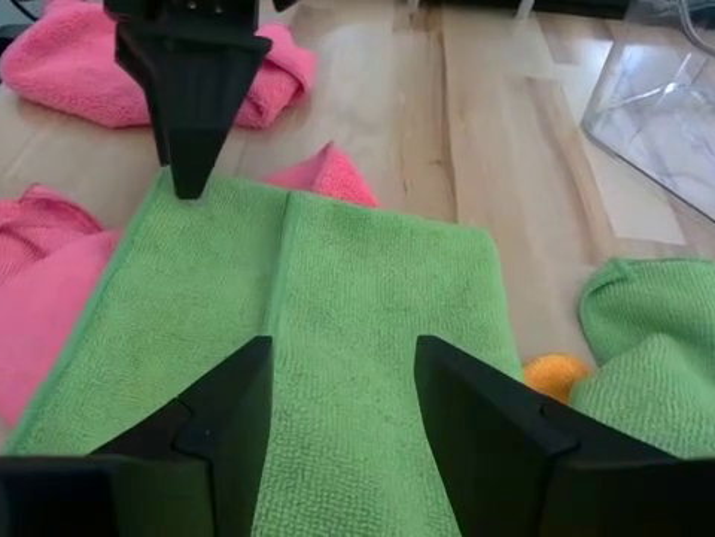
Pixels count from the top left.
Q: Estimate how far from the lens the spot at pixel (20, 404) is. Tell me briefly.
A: Roughly 18.3 centimeters.
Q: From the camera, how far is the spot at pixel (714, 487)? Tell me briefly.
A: The camera is 4.2 centimeters from the spot at pixel (714, 487).
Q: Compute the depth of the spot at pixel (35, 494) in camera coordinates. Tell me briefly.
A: Its depth is about 3.3 centimeters.
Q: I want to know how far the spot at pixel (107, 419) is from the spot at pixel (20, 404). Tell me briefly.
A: That's roughly 4.8 centimeters.
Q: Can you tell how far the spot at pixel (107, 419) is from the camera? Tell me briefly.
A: I'd say 16.9 centimeters.
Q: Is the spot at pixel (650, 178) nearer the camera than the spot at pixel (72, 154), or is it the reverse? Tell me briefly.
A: The spot at pixel (72, 154) is in front.
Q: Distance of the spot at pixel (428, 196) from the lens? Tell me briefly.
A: Its depth is about 30.4 centimeters.
